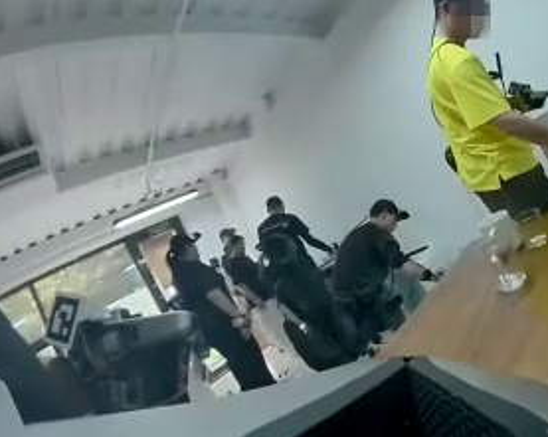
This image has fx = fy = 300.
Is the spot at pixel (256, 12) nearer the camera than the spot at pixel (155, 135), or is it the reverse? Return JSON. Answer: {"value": "spot at pixel (256, 12)"}
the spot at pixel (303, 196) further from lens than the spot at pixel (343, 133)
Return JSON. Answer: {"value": true}
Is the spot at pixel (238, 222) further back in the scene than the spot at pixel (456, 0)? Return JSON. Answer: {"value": true}
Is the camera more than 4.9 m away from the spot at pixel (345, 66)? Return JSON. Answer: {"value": false}
